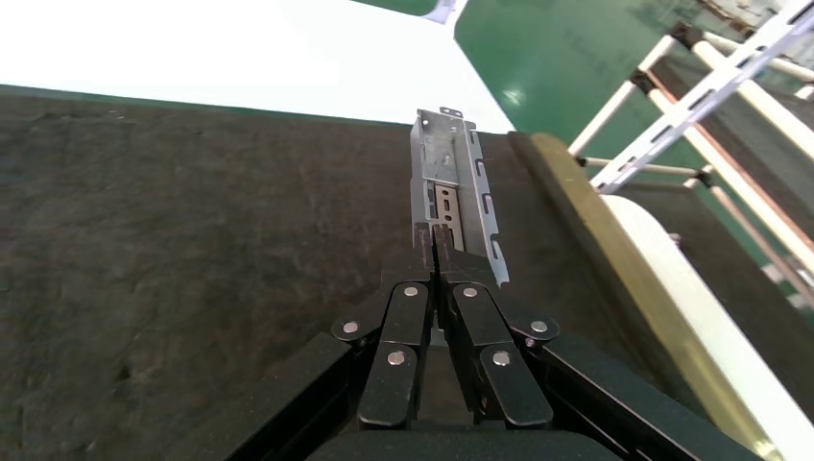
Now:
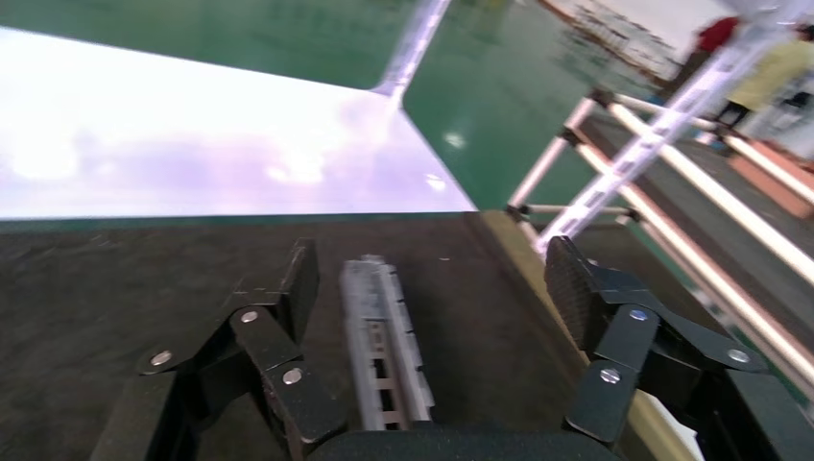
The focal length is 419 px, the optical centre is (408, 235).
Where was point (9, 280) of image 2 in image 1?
[22, 138]
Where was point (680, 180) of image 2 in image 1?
[768, 131]
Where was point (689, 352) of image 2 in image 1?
on the gripper
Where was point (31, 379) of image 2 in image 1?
[38, 233]
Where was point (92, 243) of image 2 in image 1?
[108, 114]
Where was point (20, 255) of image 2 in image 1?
[35, 116]
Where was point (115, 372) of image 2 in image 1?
[121, 238]
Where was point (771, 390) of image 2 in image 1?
on the gripper
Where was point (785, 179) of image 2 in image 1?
out of view
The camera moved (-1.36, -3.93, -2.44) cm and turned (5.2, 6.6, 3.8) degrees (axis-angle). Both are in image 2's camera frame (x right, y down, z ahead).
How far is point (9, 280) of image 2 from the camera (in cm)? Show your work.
Same point in image 1: (22, 138)
Lens distortion: small
With the camera's turn undone = (22, 138) rotated by (-5.2, -6.6, -3.8) degrees = (-76, 198)
Shift in x = -76 - 9 = -85 px
Pixels from centre = -76 - 408 = -484 px
Depth = (focal length × move right - pixels from centre × move ahead) / shift = (419 × (-1.36) - (-484) × (-2.44)) / (-85) = (-569.84 - 1180.96) / (-85) = -1750.8 / (-85) = 20.6 cm
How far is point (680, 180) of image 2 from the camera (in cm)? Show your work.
Same point in image 1: (768, 131)
Lens distortion: small
With the camera's turn undone = (768, 131) rotated by (-5.2, -6.6, -3.8) degrees = (680, 158)
Shift in y = 158 - 180 = -22 px
Pixels from centre = 158 - 235 = -77 px
Depth = (focal length × move down - pixels from centre × move ahead) / shift = (419 × (-3.93) - (-77) × (-2.44)) / (-22) = (-1646.67 - 187.88) / (-22) = -1834.55 / (-22) = 83.4 cm
